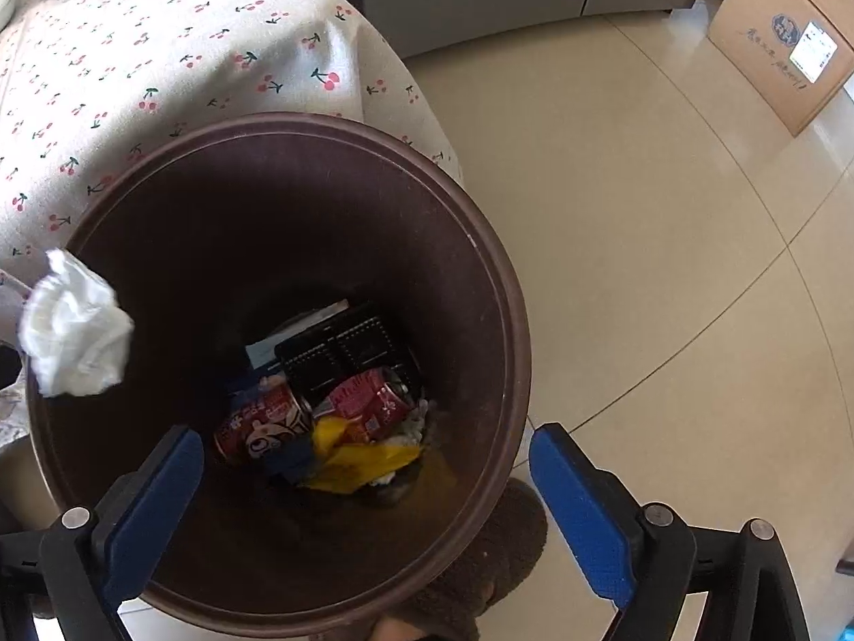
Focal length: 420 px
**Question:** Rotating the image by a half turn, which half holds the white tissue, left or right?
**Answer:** Right

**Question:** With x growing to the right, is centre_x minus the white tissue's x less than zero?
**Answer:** No

